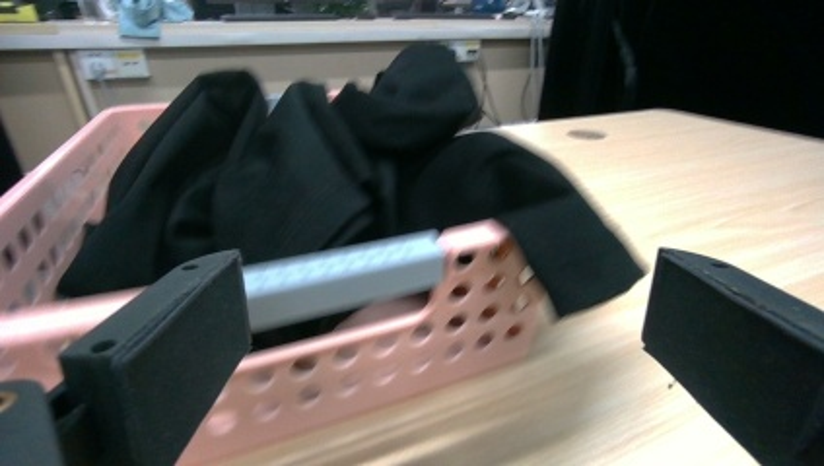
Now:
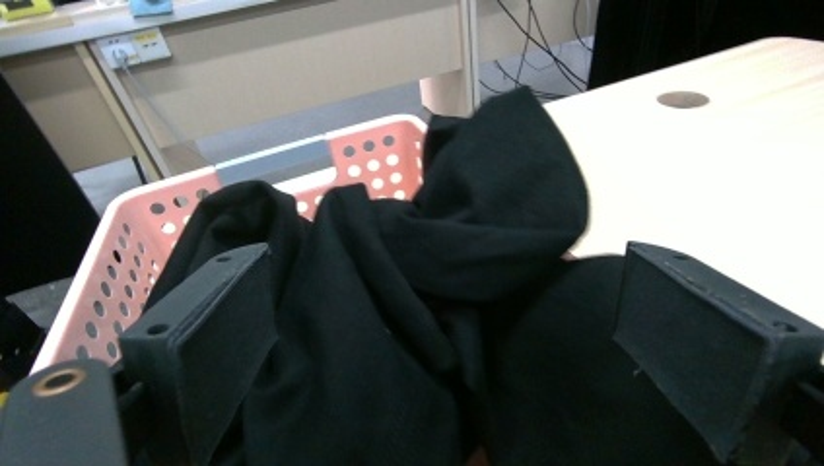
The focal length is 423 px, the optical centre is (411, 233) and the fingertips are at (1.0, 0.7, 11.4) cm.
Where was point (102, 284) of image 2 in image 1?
[74, 171]
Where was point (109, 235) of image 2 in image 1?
[92, 135]
